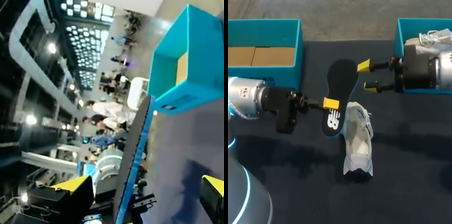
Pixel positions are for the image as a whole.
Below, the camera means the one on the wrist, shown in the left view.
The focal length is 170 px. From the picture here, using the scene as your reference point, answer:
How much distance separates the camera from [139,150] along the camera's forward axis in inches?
4.19

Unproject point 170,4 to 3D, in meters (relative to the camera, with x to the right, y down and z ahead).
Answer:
(1.446, -2.985, 3.682)

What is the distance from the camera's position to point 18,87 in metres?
5.311

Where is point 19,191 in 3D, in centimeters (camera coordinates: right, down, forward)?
(-390.9, 302.9, 538.2)

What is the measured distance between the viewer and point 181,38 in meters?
0.610

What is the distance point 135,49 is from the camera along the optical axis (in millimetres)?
6150

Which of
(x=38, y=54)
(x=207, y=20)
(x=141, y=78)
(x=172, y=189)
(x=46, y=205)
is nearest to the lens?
(x=46, y=205)

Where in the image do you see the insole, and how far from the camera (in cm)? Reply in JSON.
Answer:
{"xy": [133, 167], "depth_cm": 10.5}

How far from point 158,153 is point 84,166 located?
8.779ft

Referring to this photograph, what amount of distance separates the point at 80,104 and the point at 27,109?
247.9cm

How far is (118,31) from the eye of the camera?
242.66 inches

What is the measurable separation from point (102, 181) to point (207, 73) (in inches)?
14.70

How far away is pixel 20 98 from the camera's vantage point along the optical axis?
551.5cm

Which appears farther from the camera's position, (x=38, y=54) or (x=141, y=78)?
(x=38, y=54)

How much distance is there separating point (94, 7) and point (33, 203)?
6.750 meters

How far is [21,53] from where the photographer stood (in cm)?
501.8

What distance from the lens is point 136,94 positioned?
7.210 feet

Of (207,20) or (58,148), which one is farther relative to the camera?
(58,148)
